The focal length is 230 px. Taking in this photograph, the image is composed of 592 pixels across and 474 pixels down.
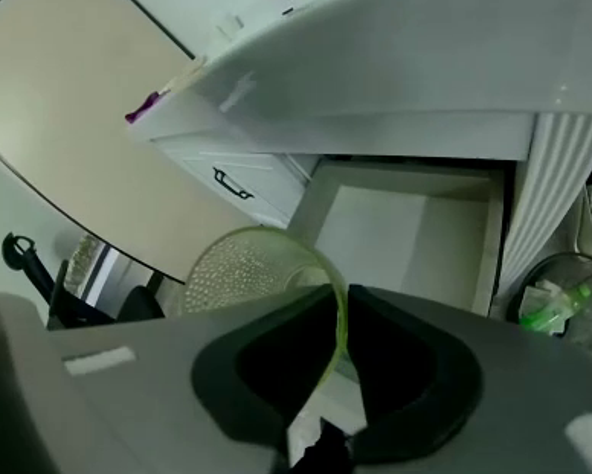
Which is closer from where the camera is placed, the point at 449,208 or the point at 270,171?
the point at 449,208

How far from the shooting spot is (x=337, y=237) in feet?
1.119

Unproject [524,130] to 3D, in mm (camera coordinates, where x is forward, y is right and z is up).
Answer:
(83, 132, 55)

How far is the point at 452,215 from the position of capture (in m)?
0.234

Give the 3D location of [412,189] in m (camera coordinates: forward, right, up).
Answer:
(0.265, 0.147, 0.056)

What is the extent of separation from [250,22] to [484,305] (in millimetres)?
817

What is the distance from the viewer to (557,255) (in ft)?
0.986

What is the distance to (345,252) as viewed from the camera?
1.072 feet

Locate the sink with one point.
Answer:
(554,17)

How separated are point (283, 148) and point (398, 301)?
23.6cm

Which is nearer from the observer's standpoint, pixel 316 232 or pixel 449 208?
pixel 449 208

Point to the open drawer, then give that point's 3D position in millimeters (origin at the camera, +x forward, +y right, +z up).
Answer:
(400, 221), at (280, 134, 16)

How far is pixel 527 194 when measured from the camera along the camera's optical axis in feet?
0.409

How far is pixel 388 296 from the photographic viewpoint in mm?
94

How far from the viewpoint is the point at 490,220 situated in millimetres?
169

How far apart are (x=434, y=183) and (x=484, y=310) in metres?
0.148

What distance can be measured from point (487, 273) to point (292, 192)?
34.2 cm

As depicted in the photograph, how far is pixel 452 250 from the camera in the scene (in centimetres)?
22.8

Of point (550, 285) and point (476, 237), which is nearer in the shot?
point (476, 237)
